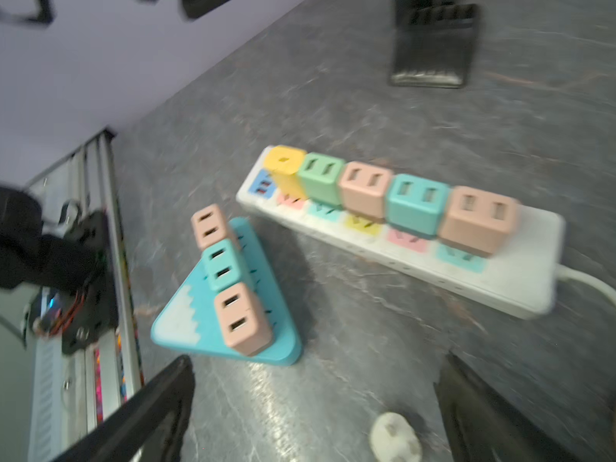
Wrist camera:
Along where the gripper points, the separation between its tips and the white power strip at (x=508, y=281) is 0.09 m.
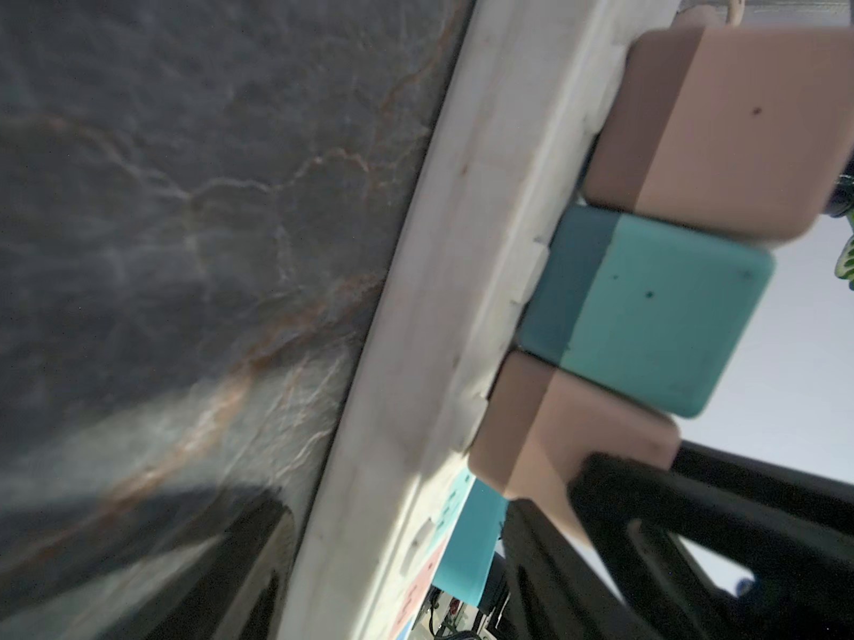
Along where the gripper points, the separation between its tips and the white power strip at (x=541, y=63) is 0.02 m.
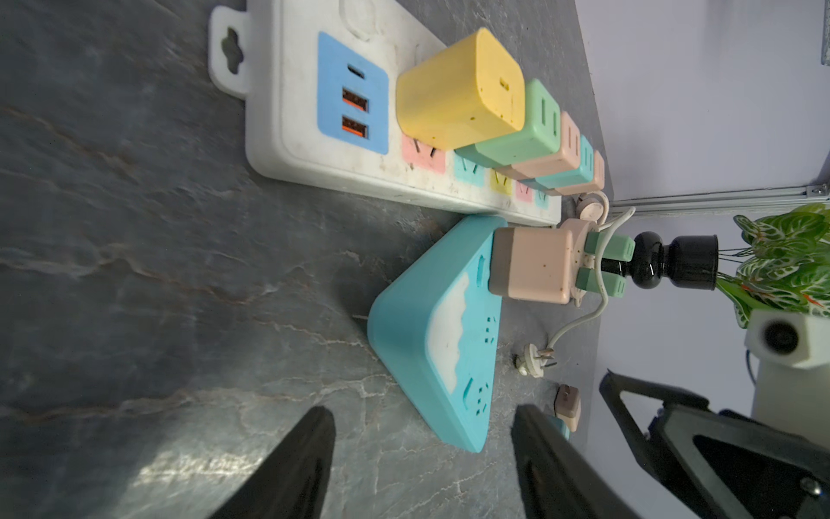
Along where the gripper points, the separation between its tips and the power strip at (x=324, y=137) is 0.05 m.
